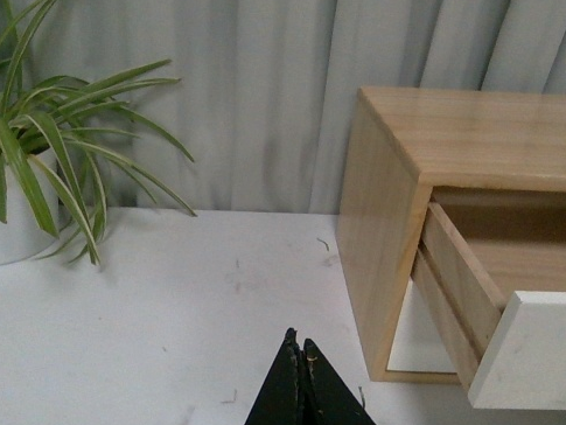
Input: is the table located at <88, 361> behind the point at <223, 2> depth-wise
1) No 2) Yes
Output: 1
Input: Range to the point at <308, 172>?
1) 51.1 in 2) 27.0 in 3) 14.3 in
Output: 2
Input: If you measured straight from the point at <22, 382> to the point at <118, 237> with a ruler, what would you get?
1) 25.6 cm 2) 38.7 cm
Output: 1
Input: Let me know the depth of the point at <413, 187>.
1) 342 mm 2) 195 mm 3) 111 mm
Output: 1
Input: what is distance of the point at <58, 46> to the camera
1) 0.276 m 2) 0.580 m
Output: 2
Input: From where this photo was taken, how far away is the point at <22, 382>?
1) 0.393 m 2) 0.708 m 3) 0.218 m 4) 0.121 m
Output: 1
